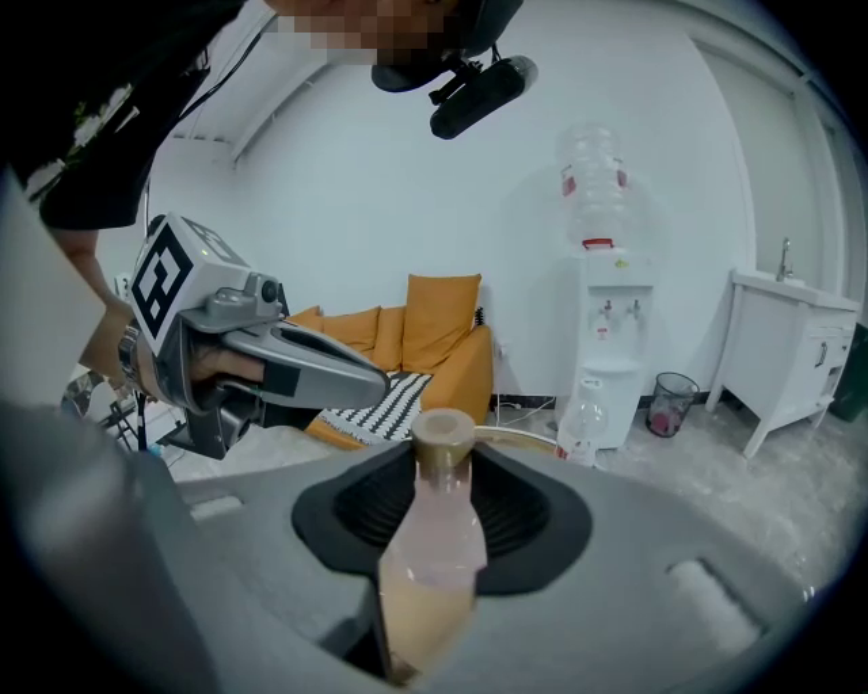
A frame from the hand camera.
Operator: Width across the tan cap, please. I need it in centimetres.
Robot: 3.2
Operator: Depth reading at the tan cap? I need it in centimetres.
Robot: 9.8
